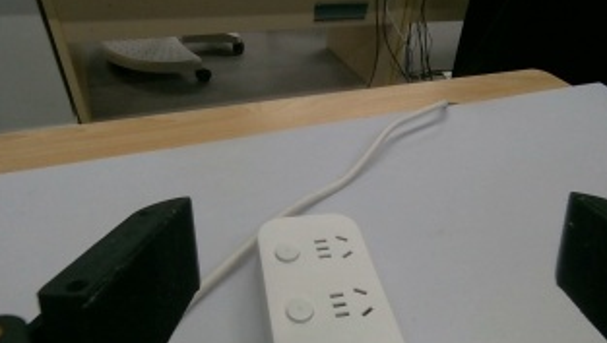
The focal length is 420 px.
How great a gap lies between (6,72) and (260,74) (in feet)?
3.039

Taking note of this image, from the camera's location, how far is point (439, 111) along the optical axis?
0.479m

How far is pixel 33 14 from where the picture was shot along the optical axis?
117.9 centimetres

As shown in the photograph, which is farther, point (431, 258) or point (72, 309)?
point (431, 258)

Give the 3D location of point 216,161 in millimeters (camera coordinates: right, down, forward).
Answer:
(-76, -8, 376)

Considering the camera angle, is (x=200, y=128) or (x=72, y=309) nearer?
(x=72, y=309)

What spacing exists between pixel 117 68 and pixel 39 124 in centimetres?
57.3

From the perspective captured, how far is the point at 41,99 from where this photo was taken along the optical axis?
1300 millimetres

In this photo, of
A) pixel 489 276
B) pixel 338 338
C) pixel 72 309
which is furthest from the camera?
pixel 489 276

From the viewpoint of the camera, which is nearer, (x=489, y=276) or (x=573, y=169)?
(x=489, y=276)

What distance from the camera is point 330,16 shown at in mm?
1509

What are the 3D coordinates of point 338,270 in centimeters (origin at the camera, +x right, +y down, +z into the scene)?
(2.1, 5.9, 24.8)

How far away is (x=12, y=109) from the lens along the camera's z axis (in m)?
1.286

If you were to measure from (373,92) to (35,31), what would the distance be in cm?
107.9

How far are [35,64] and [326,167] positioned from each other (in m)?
1.196

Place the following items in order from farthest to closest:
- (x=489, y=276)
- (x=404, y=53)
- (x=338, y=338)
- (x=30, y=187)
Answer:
(x=404, y=53) > (x=30, y=187) > (x=489, y=276) > (x=338, y=338)

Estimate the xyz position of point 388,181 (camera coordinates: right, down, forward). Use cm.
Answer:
(7.6, 0.9, 37.1)

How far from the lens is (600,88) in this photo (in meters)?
0.568

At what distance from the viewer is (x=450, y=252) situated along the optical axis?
1.005 ft

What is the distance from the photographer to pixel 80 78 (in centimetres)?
138.0

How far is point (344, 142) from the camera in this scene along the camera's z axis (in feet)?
1.356

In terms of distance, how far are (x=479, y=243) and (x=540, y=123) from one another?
23.8 cm

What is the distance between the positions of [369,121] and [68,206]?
0.285 metres
